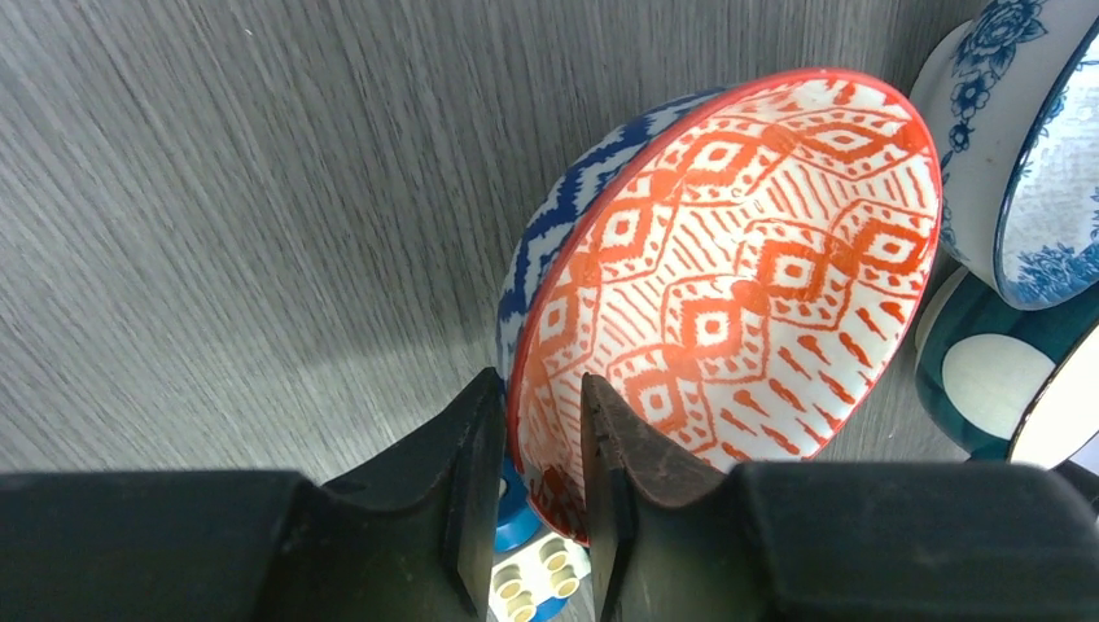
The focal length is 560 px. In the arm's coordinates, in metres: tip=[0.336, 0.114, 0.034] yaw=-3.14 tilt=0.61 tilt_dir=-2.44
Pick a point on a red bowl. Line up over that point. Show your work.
Red bowl: at (739, 258)
Where the gripper would land: (540, 381)
Offset right in the image ~ 0.063 m
Offset up in the image ~ 0.024 m
Image right, in the arm's axes = (cos(yaw), sin(yaw)) = (cos(-3.14), sin(-3.14)) = (-1.000, -0.002)
Image up, in the arm's axes = (-sin(yaw), cos(yaw)) = (0.002, -1.000)
Move = offset right * image right + offset up * image up = 0.063 * (-1.000, -0.002) + 0.024 * (0.002, -1.000) = (-0.063, -0.024) m
New position = tip + move = (0.336, 0.114) + (-0.063, -0.024) = (0.273, 0.090) m
Distance to move = sqrt((-0.063)**2 + (-0.024)**2) = 0.067 m
Lined up already (within 0.02 m)? 0.067 >= 0.02, so no
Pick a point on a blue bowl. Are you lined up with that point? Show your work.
Blue bowl: at (1012, 156)
Where the gripper would land: (540, 381)
Offset right in the image ~ 0.112 m
Offset up in the image ~ 0.056 m
Image right, in the arm's axes = (cos(yaw), sin(yaw)) = (cos(-3.14), sin(-3.14)) = (-1.000, -0.002)
Image up, in the arm's axes = (-sin(yaw), cos(yaw)) = (0.002, -1.000)
Move = offset right * image right + offset up * image up = 0.112 * (-1.000, -0.002) + 0.056 * (0.002, -1.000) = (-0.112, -0.056) m
New position = tip + move = (0.336, 0.114) + (-0.112, -0.056) = (0.224, 0.058) m
Distance to move = sqrt((-0.112)**2 + (-0.056)**2) = 0.125 m
Lined up (within 0.02 m)? 0.125 >= 0.02, so no
